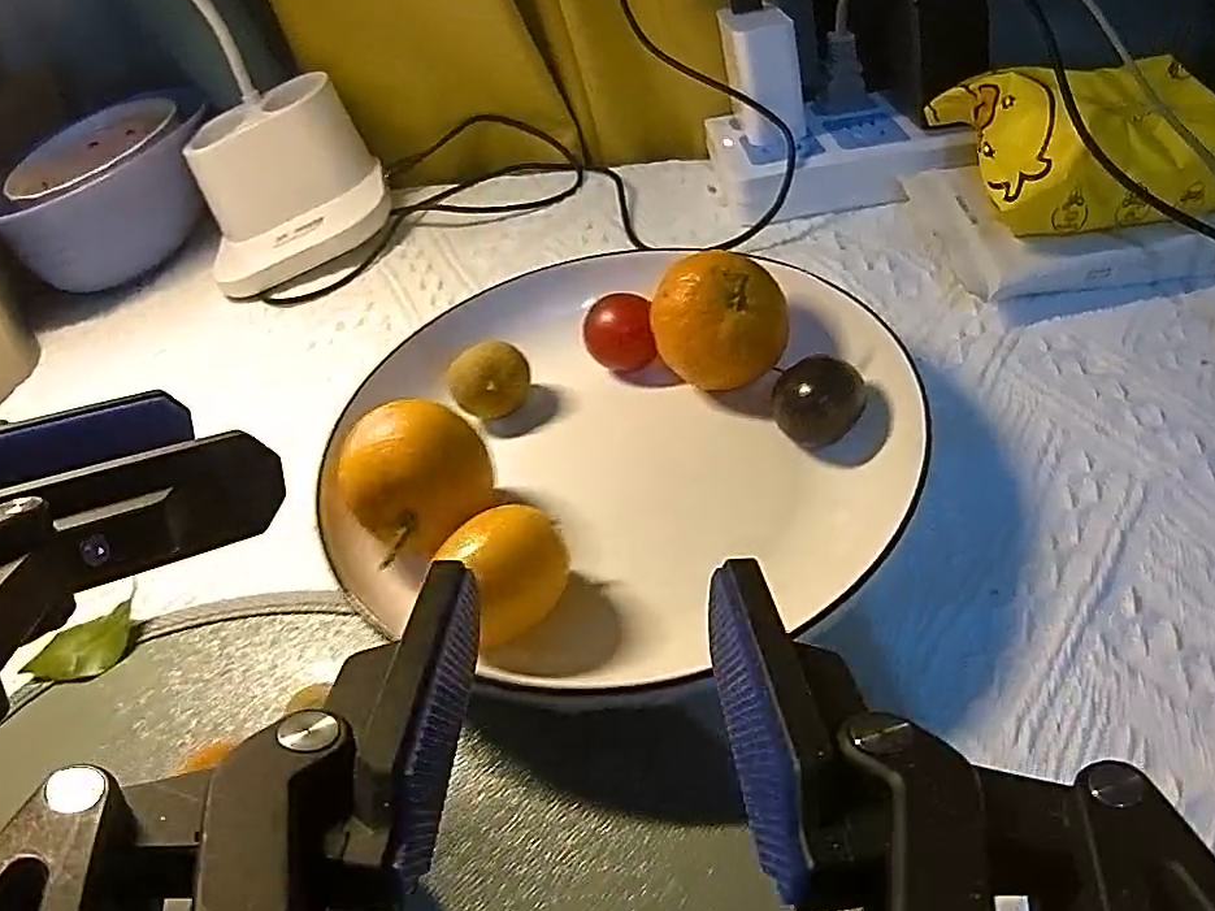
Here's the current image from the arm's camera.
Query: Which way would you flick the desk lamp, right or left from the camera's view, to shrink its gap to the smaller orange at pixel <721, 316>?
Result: right
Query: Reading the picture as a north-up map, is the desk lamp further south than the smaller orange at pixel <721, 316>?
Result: no
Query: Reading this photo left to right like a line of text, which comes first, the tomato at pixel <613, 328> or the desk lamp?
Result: the desk lamp
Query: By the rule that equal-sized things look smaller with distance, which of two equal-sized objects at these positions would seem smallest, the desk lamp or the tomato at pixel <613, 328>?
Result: the desk lamp
